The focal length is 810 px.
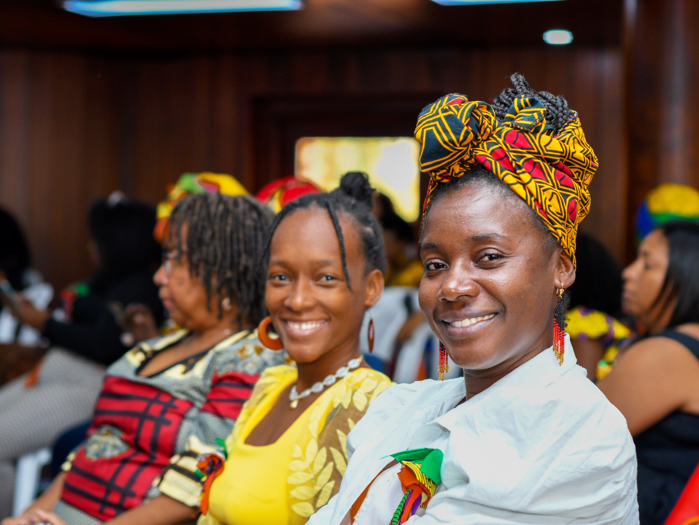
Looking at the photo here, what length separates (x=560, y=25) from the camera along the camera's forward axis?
5158 millimetres

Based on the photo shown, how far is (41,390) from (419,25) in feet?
10.6

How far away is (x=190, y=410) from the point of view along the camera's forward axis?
2.23 meters

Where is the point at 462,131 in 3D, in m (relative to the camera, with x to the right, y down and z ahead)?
(0.17, -0.19, 1.21)

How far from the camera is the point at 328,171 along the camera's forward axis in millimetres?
6468

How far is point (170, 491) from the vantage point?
2.03 metres

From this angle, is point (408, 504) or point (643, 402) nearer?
point (408, 504)

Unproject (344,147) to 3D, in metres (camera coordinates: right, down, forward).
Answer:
(-0.04, -0.90, 6.37)

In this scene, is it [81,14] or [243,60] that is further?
[243,60]

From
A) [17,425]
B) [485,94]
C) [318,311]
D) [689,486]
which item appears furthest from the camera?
[485,94]

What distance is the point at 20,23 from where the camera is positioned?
5.41m

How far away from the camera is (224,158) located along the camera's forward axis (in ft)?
20.7

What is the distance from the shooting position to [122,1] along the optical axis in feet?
15.8

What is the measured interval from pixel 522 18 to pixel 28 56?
3745 mm

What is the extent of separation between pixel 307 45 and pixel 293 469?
4.78 meters

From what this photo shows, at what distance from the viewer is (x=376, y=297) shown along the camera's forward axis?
196cm

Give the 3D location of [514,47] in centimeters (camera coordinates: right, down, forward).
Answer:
(118, -154, 580)

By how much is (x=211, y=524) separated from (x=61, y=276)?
4.98m

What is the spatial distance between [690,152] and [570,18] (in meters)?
1.46

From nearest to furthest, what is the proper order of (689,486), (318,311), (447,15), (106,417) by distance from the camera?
1. (689,486)
2. (318,311)
3. (106,417)
4. (447,15)

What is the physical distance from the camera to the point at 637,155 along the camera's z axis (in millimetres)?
4013

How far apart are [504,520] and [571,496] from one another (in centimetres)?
10
